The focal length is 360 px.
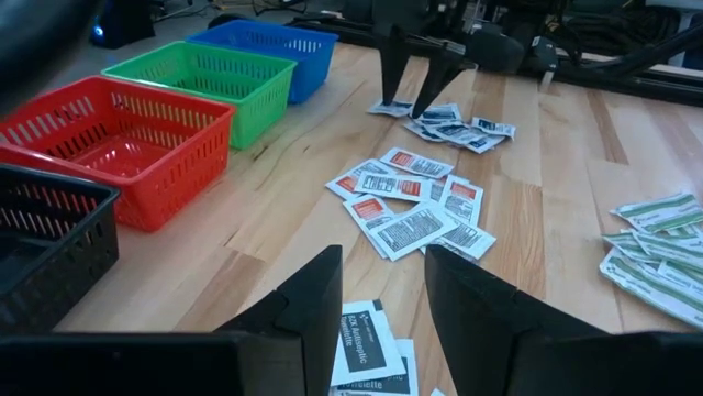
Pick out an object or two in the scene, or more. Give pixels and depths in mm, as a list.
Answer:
- dark-print packets (363,343): 196 mm

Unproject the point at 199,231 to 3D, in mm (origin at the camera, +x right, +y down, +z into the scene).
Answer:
(-112, 22, 257)

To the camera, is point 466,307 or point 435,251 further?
point 435,251

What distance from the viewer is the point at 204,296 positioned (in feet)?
0.709

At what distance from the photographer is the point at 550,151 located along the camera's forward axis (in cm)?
37.2

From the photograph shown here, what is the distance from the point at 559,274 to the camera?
0.804ft

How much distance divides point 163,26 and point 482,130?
394.5 cm

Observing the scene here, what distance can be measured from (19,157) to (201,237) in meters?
0.123

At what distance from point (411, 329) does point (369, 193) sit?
0.123 m

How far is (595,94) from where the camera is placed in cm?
49.7

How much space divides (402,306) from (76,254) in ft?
0.604

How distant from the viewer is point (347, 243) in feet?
0.839

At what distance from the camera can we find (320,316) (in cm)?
6.9

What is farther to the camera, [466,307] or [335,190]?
[335,190]

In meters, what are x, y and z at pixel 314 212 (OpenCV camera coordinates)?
(-0.031, 0.009, 0.279)

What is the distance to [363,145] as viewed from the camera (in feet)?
1.180

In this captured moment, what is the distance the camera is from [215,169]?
296 millimetres

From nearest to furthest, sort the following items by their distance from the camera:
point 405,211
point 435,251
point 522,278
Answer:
point 435,251 → point 522,278 → point 405,211
